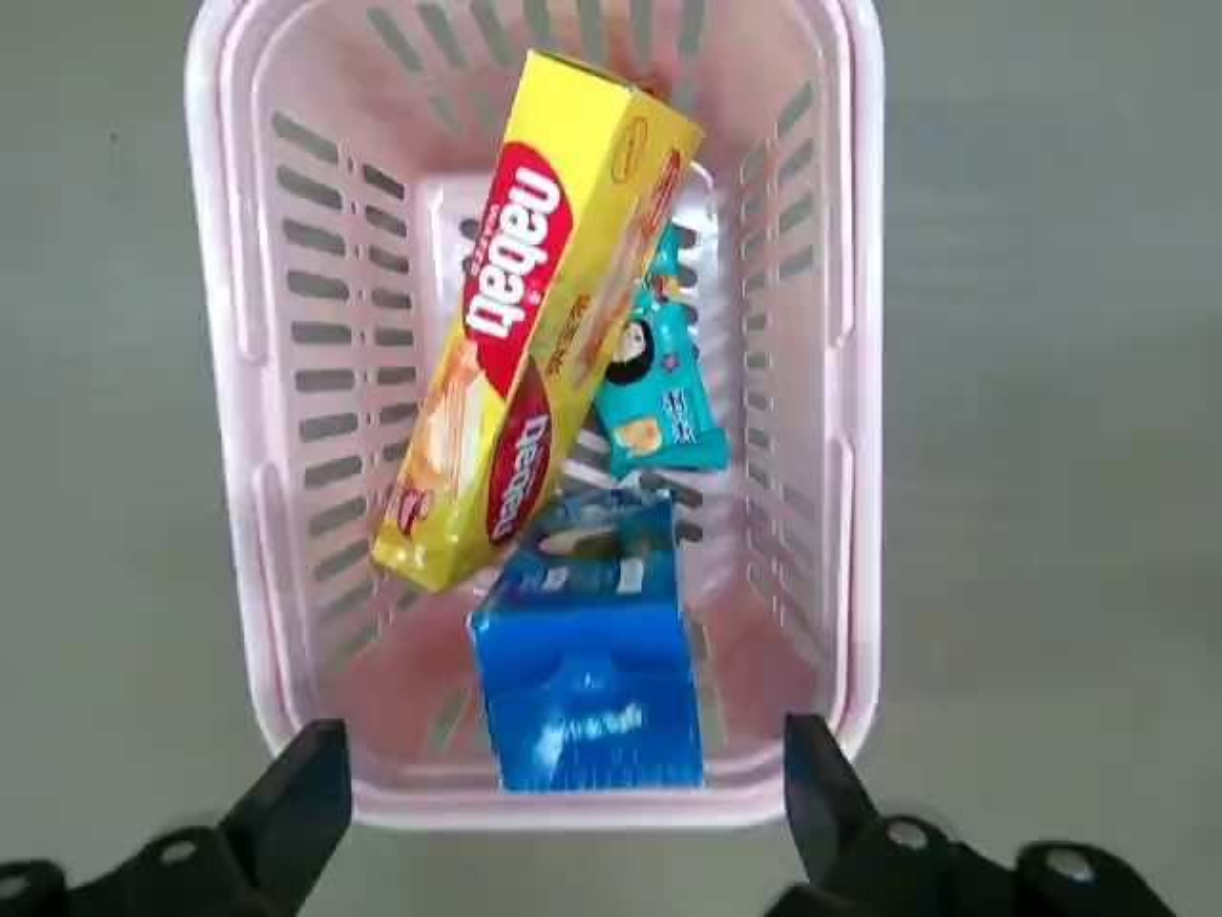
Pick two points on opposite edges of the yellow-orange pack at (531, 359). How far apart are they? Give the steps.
Actual size ≈ 19.5 cm
Opposite edges: (462, 578), (619, 81)
Size in pixels = √((619 - 462)² + (578 - 81)²) = 521 px
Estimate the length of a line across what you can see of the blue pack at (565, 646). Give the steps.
Actual size ≈ 5.7 cm
Opposite edges: (478, 658), (685, 632)
Size in pixels = √((685 - 478)² + (658 - 632)²) = 209 px
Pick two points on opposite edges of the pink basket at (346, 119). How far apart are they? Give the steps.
Actual size ≈ 19.8 cm
Opposite edges: (220, 414), (879, 414)
Size in pixels = 879 - 220 = 659 px
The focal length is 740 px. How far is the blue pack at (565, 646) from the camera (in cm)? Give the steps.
Depth = focal length × actual size / size in pixels = 740 × 5.7 / 209 = 20.2 cm
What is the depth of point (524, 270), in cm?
24.4
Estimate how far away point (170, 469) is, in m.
0.385
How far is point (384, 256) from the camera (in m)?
0.322
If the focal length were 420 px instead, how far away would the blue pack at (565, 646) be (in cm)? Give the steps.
Depth = focal length × actual size / size in pixels = 420 × 5.7 / 209 = 11.5 cm
